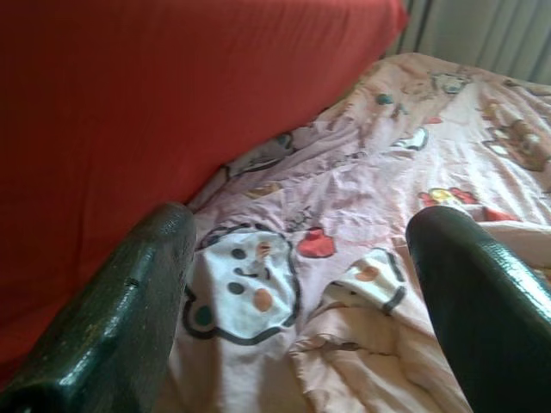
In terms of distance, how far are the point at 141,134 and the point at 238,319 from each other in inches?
9.77

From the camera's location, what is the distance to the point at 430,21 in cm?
130.6

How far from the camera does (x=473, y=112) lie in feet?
3.17

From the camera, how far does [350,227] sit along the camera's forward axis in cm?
56.7

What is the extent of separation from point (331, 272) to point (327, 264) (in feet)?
0.06

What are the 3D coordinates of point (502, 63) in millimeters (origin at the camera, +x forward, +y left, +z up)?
(1287, -848, 543)

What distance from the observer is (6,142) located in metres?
0.20

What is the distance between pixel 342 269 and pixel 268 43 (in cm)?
31.6

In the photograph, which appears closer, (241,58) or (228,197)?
(241,58)

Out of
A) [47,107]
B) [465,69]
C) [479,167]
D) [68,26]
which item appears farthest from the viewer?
[465,69]

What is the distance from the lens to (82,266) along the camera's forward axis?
0.38m

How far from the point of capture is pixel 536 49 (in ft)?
4.00

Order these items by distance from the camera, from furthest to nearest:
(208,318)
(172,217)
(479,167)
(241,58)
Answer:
(479,167) → (208,318) → (241,58) → (172,217)

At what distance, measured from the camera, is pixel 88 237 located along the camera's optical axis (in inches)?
13.42

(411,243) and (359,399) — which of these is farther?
(359,399)

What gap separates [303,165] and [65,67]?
53.7cm

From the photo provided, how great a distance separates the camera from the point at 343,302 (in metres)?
0.42

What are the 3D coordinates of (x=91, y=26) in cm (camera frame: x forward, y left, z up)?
(17.8, 9.7, 9.4)

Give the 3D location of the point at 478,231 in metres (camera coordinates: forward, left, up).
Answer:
(0.078, -0.046, -0.006)

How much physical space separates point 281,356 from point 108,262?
0.36 m

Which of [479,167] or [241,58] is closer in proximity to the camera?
[241,58]

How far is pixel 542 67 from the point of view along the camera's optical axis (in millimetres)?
1246

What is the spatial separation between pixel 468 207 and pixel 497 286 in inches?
21.93
